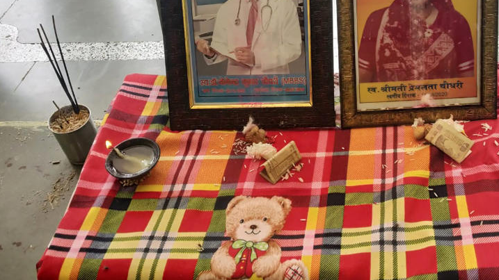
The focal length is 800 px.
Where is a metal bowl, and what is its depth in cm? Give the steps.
Location: (124, 149)
Edge pixels: (106, 169), (158, 146)
Size in pixels = sqrt((158 - 106)**2 + (169 - 146)**2) = 57 px
Real size ~ 9.3 cm
Depth = focal length * real size / size in pixels = 800 * 9.3 / 57 = 130.5 cm
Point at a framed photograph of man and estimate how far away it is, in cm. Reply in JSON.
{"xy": [247, 5], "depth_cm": 131.4}
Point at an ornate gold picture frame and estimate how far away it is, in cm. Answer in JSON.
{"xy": [417, 8], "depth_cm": 131.5}
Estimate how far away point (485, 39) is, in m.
1.322
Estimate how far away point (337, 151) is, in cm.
132.7
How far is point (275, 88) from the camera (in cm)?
134.9
